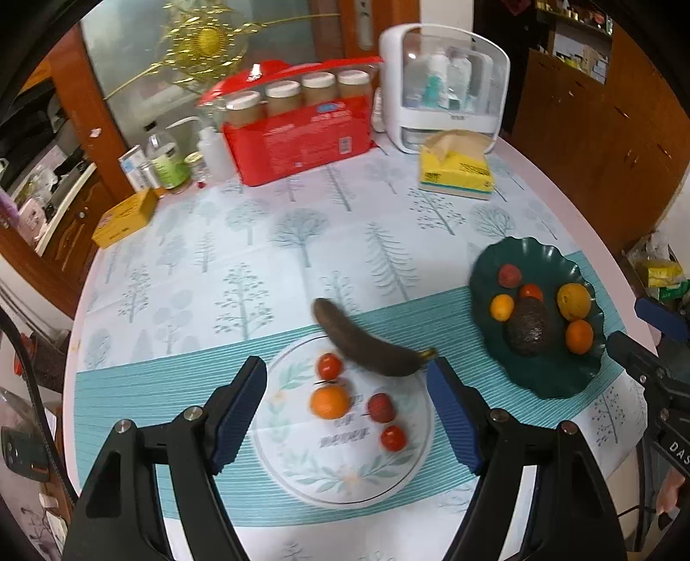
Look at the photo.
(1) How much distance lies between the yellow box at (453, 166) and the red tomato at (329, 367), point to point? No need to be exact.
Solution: My estimate is 38 centimetres.
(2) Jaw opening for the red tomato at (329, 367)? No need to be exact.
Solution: Close to 3 centimetres.
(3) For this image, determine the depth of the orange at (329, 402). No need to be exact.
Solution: Around 24 centimetres.
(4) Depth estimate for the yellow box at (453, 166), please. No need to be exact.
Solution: About 39 centimetres.
